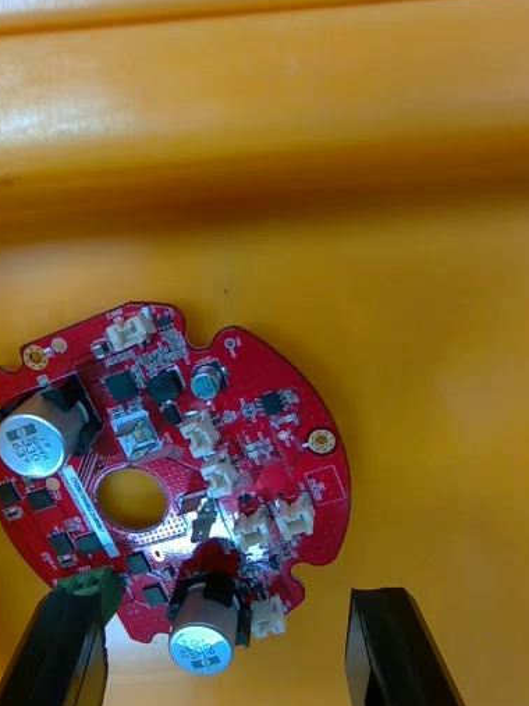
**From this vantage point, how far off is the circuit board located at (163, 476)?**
0.132 metres

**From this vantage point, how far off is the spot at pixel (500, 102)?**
0.127 metres

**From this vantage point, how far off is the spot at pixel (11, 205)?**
0.123 metres

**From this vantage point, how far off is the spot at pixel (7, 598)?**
0.150 metres

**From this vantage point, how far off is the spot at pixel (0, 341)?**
0.131 metres

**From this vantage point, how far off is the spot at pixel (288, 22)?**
0.119 metres

